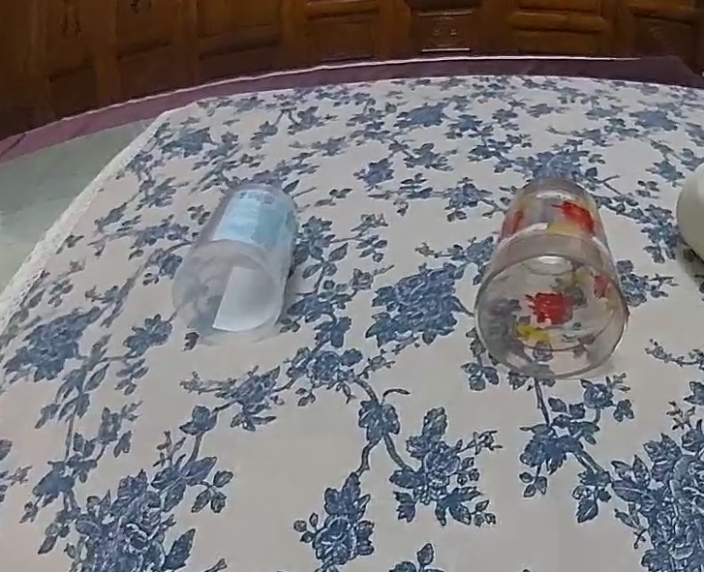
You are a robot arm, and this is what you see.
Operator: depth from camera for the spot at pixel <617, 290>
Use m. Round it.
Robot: 0.23
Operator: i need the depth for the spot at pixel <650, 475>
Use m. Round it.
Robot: 0.21
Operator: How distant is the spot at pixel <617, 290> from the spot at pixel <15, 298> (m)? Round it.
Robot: 0.42
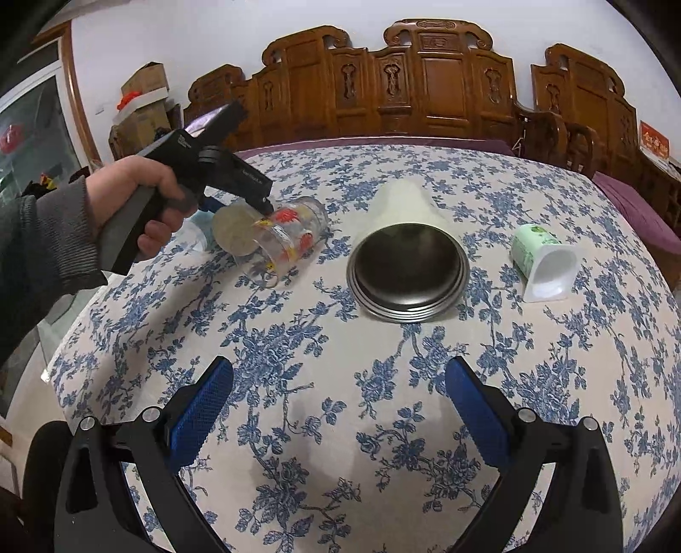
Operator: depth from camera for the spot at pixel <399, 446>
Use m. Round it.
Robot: 0.14
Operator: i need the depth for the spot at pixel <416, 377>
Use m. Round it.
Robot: 0.18
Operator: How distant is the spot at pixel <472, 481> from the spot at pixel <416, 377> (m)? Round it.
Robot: 0.09
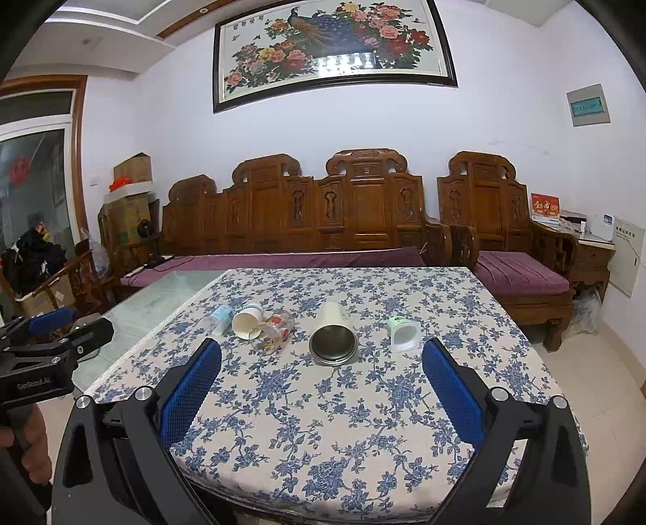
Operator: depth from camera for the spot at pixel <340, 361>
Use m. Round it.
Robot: 0.46
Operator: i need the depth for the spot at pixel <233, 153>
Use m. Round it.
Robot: 1.65
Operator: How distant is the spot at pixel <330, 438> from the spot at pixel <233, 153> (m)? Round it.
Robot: 1.89
